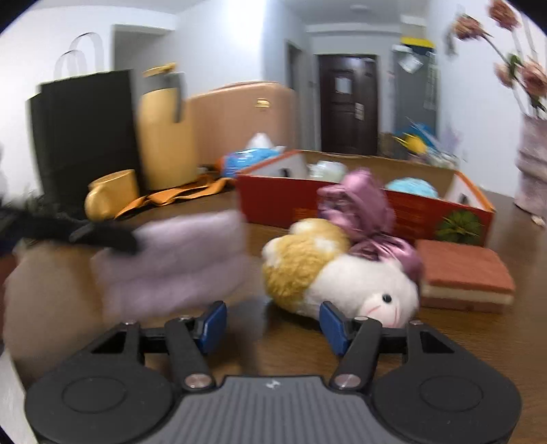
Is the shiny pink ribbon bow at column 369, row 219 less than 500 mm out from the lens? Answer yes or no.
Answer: yes
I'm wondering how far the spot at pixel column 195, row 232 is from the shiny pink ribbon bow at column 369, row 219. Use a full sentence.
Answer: Measured point to point, the shiny pink ribbon bow at column 369, row 219 and the spot at pixel column 195, row 232 are 132 mm apart.
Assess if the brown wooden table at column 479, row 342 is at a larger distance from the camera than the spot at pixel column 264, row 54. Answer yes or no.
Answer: no
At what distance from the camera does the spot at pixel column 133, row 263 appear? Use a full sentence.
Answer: The estimated depth of the spot at pixel column 133, row 263 from the camera is 129 mm.
